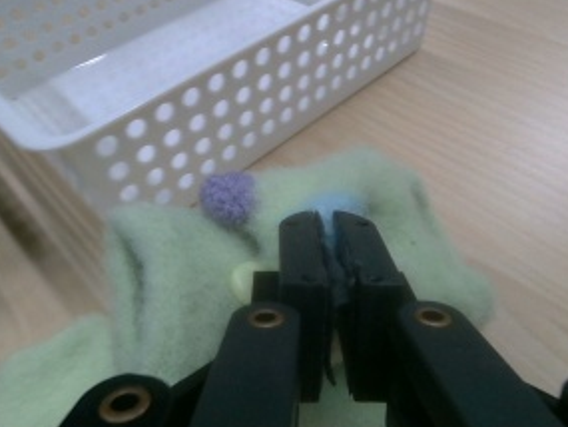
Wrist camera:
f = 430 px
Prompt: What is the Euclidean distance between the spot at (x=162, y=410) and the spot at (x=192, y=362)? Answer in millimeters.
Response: 63 mm

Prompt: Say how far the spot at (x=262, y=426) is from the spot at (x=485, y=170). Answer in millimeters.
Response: 244 mm

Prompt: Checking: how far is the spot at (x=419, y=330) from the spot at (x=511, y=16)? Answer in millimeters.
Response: 383 mm

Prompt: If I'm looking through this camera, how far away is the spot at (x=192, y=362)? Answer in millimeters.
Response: 115 mm

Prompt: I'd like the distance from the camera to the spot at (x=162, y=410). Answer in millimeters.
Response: 55 mm

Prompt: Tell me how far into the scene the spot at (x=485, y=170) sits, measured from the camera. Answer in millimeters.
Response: 255 mm

